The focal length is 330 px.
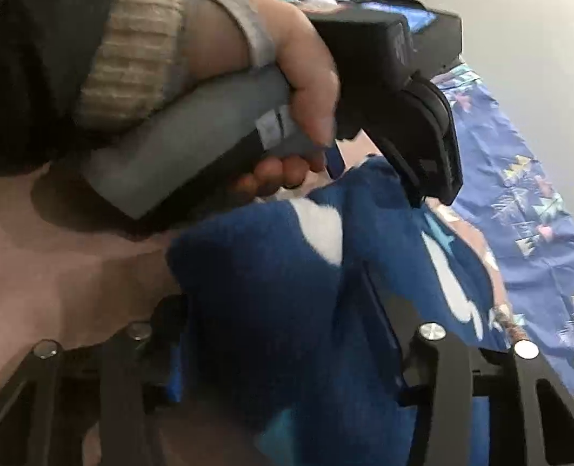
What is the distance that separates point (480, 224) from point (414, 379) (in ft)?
3.683

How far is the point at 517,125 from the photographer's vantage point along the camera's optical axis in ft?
3.443

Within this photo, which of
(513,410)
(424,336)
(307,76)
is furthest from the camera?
(307,76)

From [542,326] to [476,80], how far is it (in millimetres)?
975

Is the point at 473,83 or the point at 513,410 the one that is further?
the point at 473,83

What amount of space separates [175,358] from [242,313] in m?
0.029

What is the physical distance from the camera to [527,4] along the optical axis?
0.928 metres

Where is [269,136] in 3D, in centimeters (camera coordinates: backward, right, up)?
(-10.3, -0.6, 3.1)

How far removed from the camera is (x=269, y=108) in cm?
9.6

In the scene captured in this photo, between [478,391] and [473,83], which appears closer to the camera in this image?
[478,391]

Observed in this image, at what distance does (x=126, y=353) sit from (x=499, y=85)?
1496mm

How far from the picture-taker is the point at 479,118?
1028mm

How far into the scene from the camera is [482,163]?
39.95 inches

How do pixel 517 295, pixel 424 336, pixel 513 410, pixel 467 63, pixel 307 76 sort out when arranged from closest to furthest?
pixel 513 410
pixel 424 336
pixel 307 76
pixel 517 295
pixel 467 63

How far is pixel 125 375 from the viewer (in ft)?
0.198

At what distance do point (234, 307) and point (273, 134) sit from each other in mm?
55

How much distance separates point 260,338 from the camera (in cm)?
9.7

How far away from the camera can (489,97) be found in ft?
3.360

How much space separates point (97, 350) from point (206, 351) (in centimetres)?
3.7

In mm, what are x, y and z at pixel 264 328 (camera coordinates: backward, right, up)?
(-97, -7, -29)

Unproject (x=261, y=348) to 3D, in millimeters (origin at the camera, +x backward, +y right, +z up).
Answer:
(-98, -8, -36)

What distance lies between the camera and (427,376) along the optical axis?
0.067 meters

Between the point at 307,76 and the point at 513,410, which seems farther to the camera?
the point at 307,76
